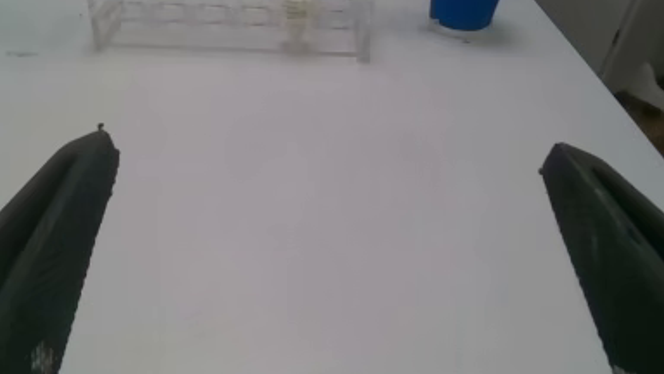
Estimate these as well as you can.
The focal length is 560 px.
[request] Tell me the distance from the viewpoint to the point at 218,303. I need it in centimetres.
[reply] 28.0 centimetres
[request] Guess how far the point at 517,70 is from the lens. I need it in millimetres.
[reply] 497 millimetres
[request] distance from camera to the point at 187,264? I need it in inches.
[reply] 11.7 inches
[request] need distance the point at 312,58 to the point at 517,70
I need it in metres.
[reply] 0.178 metres
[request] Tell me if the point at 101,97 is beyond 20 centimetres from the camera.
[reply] yes
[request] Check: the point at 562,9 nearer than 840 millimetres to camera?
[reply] no
